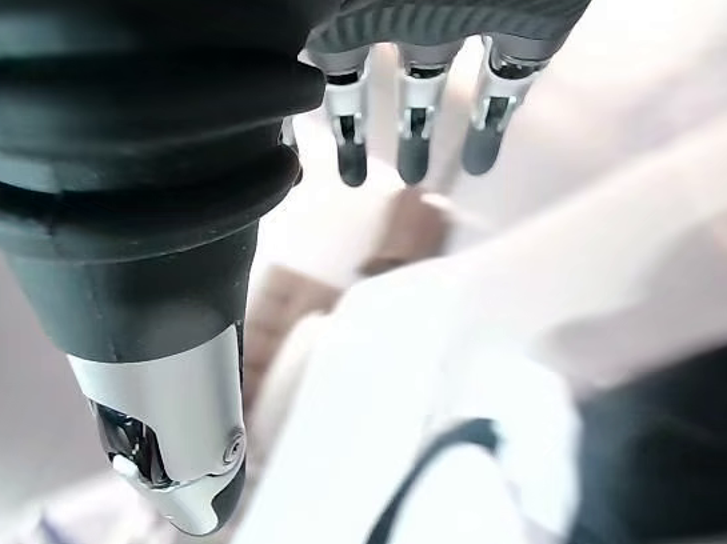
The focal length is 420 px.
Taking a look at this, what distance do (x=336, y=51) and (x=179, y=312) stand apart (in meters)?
0.080

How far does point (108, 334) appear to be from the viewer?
65 millimetres

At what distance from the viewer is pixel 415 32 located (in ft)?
0.339

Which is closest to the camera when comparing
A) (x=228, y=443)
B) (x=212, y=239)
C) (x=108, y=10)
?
(x=108, y=10)

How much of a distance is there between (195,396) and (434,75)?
0.414 ft

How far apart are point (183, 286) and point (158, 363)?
0.016 m

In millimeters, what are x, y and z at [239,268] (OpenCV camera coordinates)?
(-22, -1, 73)

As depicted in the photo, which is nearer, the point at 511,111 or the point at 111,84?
the point at 111,84

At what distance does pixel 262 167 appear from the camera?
66 millimetres

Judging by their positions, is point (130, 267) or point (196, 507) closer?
point (130, 267)

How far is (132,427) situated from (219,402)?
0.051ft

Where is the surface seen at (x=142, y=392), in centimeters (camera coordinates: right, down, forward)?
(-3.9, 2.1, 7.2)

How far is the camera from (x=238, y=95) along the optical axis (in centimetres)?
5.4

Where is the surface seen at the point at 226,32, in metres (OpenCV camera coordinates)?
(-0.016, -0.029, 0.051)

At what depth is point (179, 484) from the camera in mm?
86

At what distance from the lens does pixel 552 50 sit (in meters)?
0.124

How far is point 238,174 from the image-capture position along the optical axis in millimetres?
62

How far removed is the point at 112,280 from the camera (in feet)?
0.195

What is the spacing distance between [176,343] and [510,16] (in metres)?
0.102

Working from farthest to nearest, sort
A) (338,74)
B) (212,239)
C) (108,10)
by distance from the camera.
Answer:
1. (338,74)
2. (212,239)
3. (108,10)

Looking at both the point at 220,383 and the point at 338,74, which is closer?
the point at 220,383

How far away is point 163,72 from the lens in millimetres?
47
